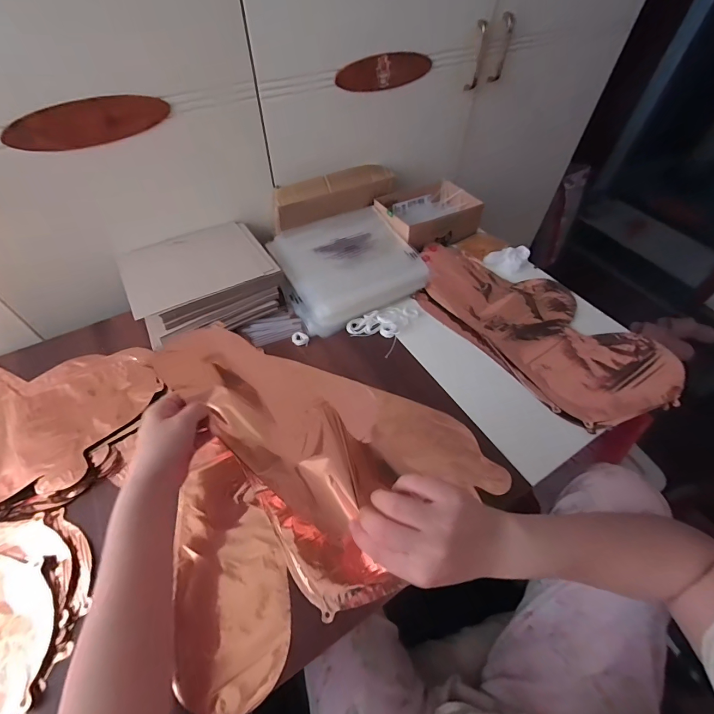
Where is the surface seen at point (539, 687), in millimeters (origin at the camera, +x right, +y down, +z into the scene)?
(217, 391, 421)

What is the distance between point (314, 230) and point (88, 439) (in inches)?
18.81

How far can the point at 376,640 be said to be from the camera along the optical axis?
19.03 inches

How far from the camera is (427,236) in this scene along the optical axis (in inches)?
27.23

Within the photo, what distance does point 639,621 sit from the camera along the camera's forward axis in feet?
1.310

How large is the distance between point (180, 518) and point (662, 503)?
0.560 metres

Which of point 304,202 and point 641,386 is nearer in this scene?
point 641,386

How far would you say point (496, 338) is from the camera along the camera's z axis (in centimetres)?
57.8

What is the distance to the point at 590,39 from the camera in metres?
0.902

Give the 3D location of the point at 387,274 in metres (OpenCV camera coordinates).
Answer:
(0.054, -0.145, 0.624)

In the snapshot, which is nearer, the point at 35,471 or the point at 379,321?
the point at 35,471

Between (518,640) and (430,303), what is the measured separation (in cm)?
51.4

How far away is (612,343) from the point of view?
592 millimetres

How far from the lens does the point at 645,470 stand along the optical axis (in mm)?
914

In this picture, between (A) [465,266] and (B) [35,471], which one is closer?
(B) [35,471]

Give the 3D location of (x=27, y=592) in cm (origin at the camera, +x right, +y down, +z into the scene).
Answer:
(-32.5, 23.2, 35.0)

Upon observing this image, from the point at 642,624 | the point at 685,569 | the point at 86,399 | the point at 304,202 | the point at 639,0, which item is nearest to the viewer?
the point at 685,569

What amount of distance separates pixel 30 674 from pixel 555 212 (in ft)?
6.974

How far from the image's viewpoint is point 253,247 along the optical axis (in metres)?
0.593

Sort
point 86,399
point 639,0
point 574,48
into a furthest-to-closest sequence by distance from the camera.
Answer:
point 574,48, point 639,0, point 86,399

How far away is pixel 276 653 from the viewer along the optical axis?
338 millimetres

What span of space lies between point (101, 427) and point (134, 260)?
26.7 cm

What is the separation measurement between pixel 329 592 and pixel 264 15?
3.148 feet
